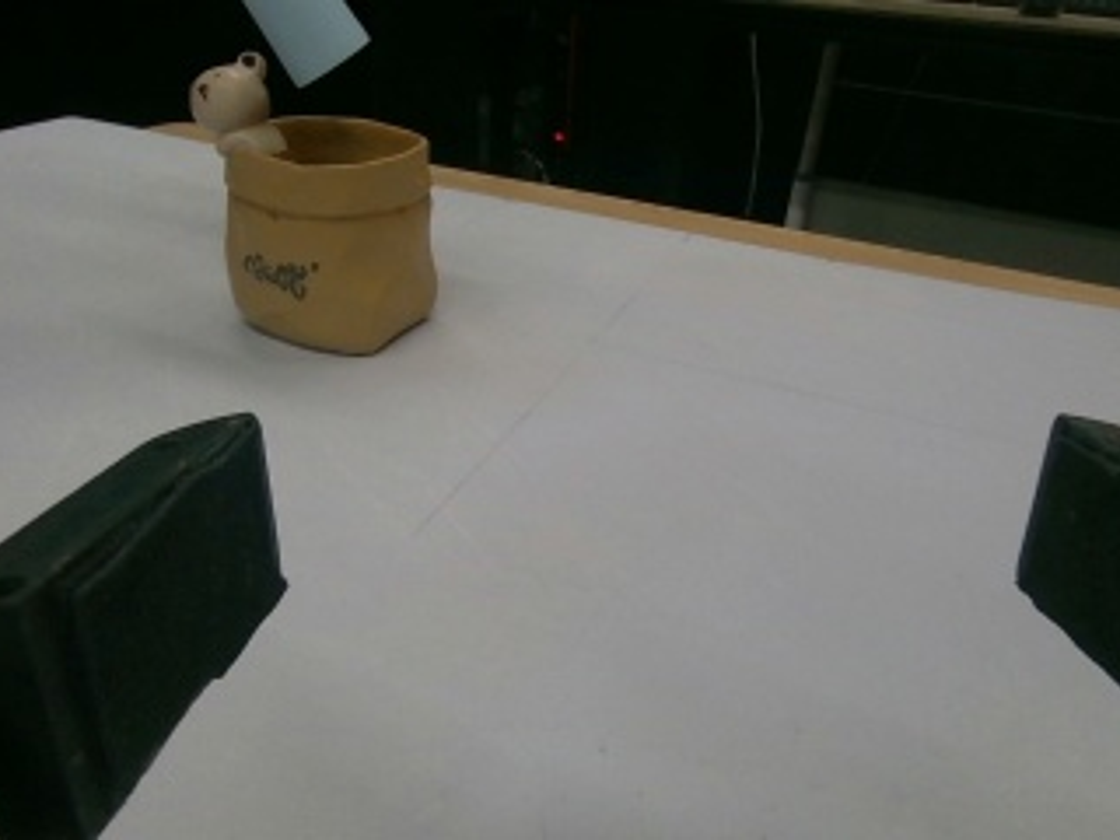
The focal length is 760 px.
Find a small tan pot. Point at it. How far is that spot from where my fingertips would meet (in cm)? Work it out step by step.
Where the fingertips would meet: at (642, 464), depth ≈ 11.2 cm
Small tan pot: at (330, 257), depth ≈ 28.3 cm
Ahead = object depth − fingertip depth = 28.3 − 11.2 = 17.1 cm
Right of the fingertips ≈ -10.3 cm
Down from the fingertips ≈ -6.7 cm
Total distance = √(ahead² + right² + down²) = √(17.1² + (-10.3)² + (-6.7)²) = 21.1 cm
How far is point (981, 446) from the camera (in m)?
0.27
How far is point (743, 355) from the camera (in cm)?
32.4
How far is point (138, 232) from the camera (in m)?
0.41
